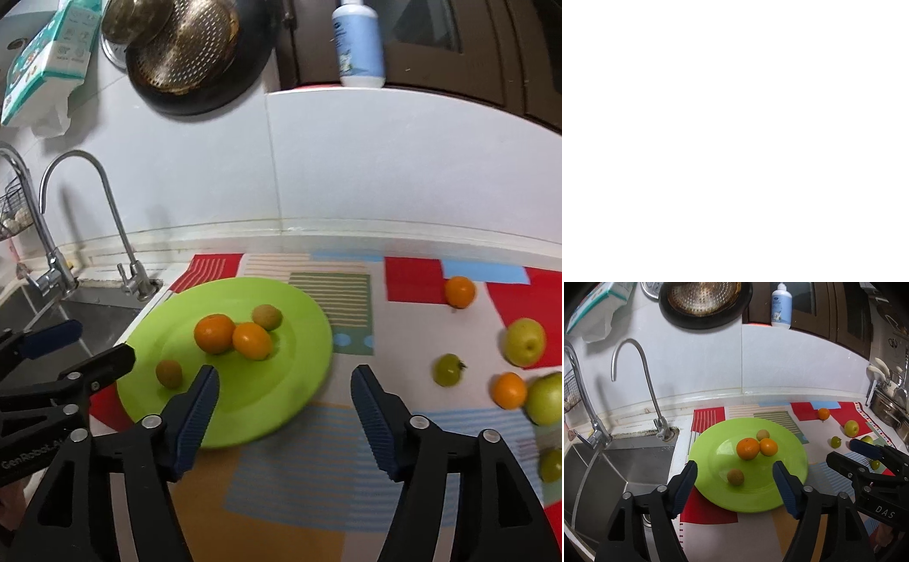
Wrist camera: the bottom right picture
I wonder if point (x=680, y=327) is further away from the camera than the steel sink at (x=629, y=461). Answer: Nope
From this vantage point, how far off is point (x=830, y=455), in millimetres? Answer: It's 116 millimeters away.
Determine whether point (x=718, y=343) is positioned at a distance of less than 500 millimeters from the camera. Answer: Yep
